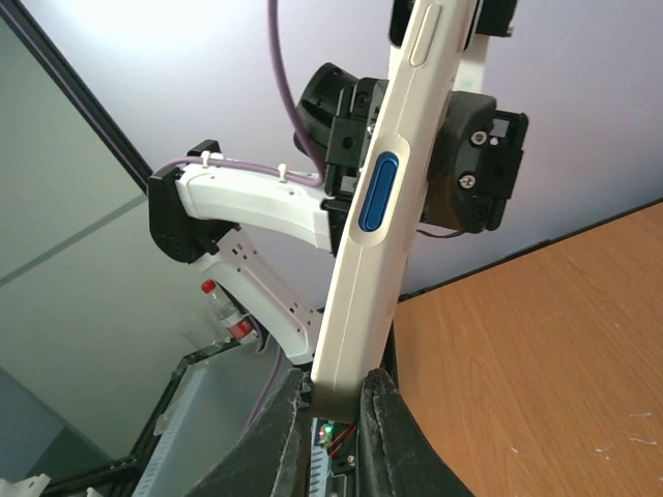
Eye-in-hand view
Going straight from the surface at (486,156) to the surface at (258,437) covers eighteen centimetres.
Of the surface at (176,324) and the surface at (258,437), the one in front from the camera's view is the surface at (258,437).
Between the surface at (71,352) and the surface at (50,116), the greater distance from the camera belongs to the surface at (71,352).
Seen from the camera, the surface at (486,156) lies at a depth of twenty centimetres.
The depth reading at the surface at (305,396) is eight centimetres.
